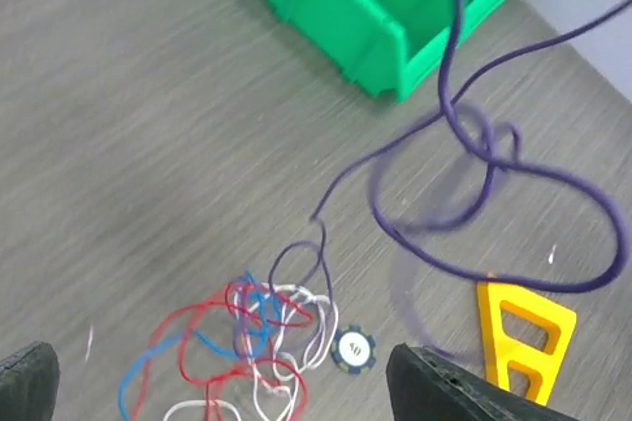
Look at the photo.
### Suppose the poker chip seen at (354,344) is moved to where the yellow plastic triangle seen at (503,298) now sits. Which way does it go in the image, right or left?
A) right
B) left
A

### Which way, left or right, should the yellow plastic triangle be pushed, as seen from the camera, to bring it to the middle of the picture?
A) left
B) right
A

### In the camera's view, would moving the gripper a little to the left bring it sideways nearer to the poker chip seen at (354,344)?
A) no
B) yes
A

